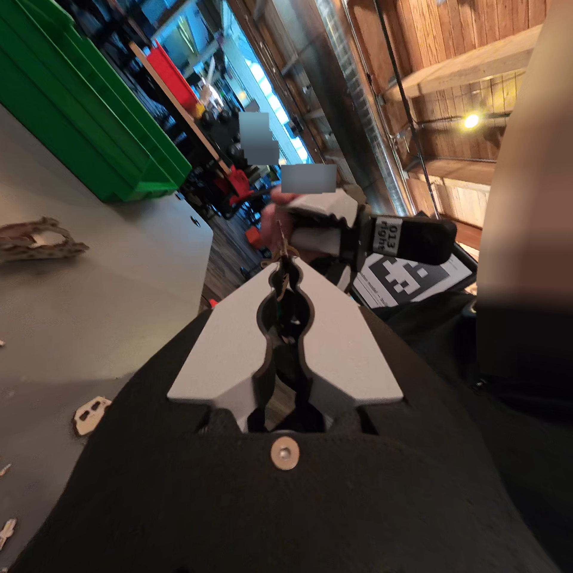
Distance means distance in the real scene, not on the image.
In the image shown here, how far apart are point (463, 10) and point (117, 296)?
12.894ft

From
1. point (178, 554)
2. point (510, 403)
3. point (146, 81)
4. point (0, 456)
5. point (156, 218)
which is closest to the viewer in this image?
point (178, 554)

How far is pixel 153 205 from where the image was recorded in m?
0.490

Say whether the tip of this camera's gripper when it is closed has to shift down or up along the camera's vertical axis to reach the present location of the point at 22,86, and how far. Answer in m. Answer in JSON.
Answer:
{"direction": "up", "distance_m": 0.221}

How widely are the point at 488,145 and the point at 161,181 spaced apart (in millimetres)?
4035

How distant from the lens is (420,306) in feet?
1.227

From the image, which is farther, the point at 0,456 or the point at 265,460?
the point at 0,456

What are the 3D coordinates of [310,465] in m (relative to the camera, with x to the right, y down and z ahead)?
(0.005, 0.035, 0.047)

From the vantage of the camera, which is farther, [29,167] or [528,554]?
[29,167]

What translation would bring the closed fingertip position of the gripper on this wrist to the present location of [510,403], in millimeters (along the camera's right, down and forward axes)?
(203, 122, 66)

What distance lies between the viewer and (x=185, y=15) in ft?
15.782

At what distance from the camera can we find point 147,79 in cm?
141.9

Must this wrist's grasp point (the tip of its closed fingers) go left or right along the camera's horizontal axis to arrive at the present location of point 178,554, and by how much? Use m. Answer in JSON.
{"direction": "left", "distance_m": 0.017}

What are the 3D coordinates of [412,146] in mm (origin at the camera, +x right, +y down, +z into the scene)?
(2124, -2344, 4040)

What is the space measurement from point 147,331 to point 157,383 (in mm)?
240

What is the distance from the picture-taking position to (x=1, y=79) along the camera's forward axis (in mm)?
281

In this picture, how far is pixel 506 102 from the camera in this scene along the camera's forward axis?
249.8cm

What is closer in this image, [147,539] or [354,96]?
[147,539]

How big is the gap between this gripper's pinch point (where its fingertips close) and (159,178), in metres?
0.488

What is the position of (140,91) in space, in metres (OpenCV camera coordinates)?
(-2.460, -3.290, 4.049)

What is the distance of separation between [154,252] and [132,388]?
1.211 ft

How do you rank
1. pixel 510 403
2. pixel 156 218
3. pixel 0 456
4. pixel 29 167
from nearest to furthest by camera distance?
1. pixel 0 456
2. pixel 510 403
3. pixel 29 167
4. pixel 156 218

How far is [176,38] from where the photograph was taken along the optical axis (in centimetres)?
489.6

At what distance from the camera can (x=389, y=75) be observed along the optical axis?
11.567ft

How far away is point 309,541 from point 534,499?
0.247 meters

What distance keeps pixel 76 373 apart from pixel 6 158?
0.246 metres

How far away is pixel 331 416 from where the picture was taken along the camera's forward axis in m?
0.070
